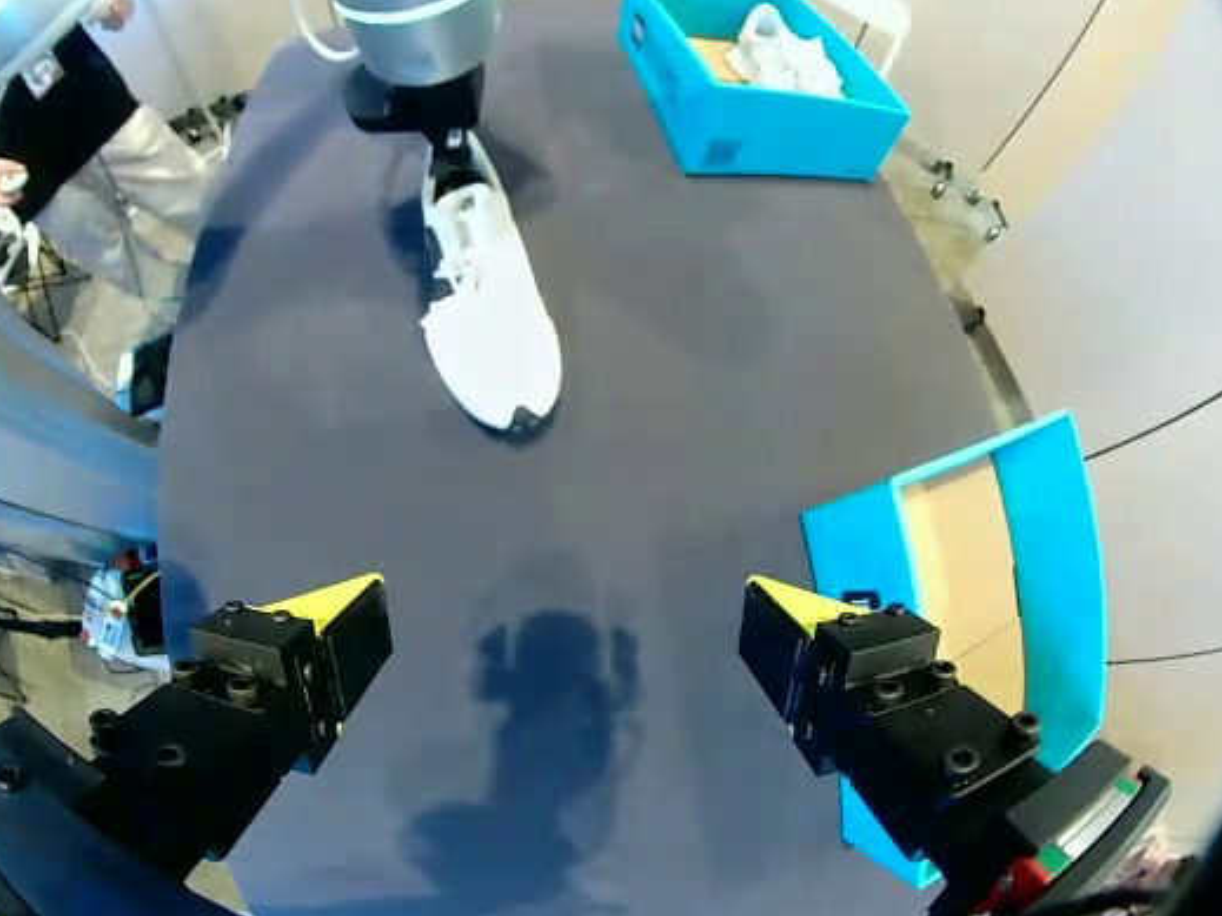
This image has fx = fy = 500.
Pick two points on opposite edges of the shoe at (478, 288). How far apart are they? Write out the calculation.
Real size: about 9.4 cm
Edge pixels: (429, 307), (531, 269)
Size in pixels = sqrt((531 - 429)^2 + (307 - 269)^2) = 109 px
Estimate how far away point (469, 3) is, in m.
0.212
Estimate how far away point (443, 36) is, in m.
0.229
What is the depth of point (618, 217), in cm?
51.9
